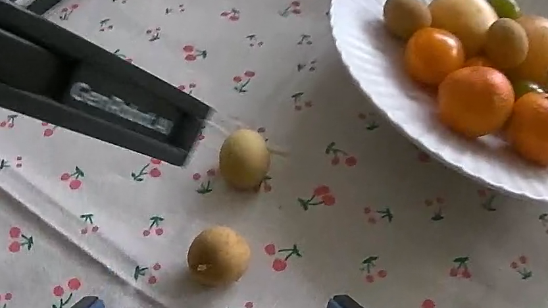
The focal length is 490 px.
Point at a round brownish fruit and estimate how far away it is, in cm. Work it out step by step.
Pixel: (218, 256)
Edges: (200, 284), (236, 231)
Span in pixels = sqrt((236 - 200)^2 + (284 - 231)^2) = 64 px
True span ≈ 2.7 cm
Distance from the camera = focal length * true span / span in pixels = 490 * 2.7 / 64 = 20.7 cm
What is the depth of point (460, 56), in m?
0.23
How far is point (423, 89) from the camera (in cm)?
23.8
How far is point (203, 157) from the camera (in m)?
0.25
